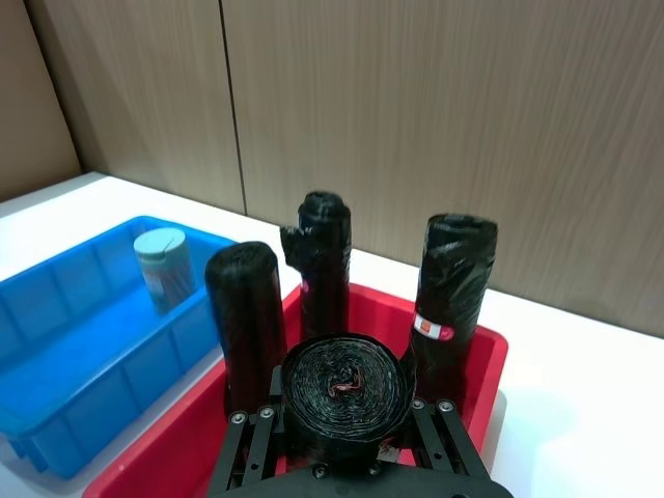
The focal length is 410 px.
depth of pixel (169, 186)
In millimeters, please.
688 millimetres.
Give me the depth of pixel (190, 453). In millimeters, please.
265 millimetres.
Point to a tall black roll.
(342, 394)
